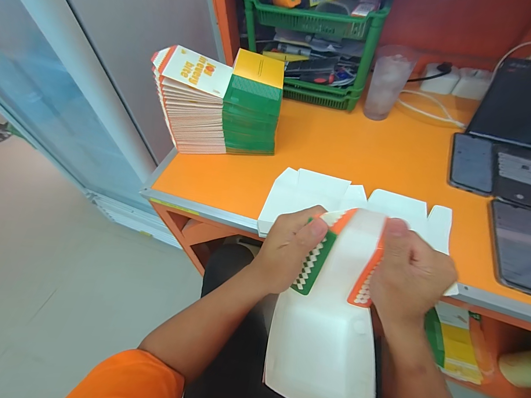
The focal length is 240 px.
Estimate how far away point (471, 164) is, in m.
0.507
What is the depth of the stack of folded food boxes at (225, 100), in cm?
50.1
